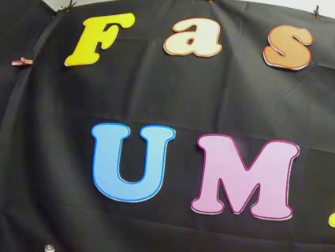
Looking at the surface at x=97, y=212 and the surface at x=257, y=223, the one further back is the surface at x=97, y=212.
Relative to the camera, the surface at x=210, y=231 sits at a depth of 79.4 cm.
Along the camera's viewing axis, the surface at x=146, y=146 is 93.1 cm out.
